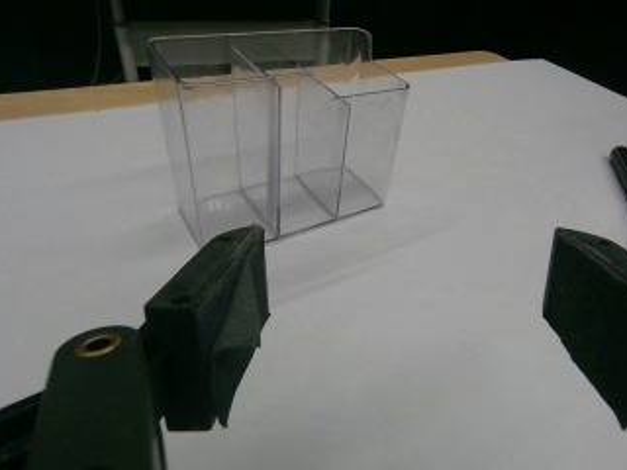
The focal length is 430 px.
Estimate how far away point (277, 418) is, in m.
0.175
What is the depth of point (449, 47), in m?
1.389
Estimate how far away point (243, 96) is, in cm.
18.7
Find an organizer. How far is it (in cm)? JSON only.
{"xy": [283, 102], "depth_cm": 20.1}
